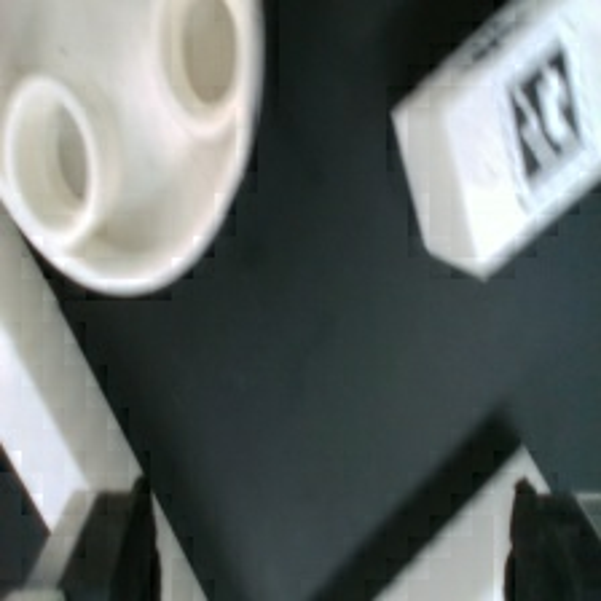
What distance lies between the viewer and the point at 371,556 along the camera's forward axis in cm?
20.8

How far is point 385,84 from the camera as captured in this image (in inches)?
6.78

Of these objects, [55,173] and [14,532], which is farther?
[14,532]

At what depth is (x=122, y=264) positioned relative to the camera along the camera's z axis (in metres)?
0.16

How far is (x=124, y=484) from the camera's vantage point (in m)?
0.18

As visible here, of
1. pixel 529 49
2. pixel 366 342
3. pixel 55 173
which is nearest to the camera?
pixel 529 49

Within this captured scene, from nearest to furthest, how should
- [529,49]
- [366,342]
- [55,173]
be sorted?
[529,49] < [55,173] < [366,342]

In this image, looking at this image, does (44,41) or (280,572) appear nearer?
(44,41)

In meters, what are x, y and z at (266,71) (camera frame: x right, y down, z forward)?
(-0.015, -0.051, 0.170)

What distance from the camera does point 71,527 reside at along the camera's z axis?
0.07 metres

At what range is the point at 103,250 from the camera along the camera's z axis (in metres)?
0.16

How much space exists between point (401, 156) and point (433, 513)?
0.10 metres

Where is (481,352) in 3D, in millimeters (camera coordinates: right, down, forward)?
(80, 15, 192)

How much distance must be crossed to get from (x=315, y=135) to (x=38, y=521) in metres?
0.16

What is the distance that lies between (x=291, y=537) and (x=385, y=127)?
4.57 inches

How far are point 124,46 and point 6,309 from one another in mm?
70

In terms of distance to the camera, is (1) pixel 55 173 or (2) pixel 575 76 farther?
(1) pixel 55 173

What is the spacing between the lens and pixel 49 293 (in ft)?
0.59

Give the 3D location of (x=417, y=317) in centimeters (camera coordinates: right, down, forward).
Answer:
(5.0, 0.6, 18.9)

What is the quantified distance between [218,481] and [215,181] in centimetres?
8.3

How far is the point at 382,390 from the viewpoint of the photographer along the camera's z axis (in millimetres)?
194

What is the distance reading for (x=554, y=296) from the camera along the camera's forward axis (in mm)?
189

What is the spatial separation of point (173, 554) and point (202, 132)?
0.12 m
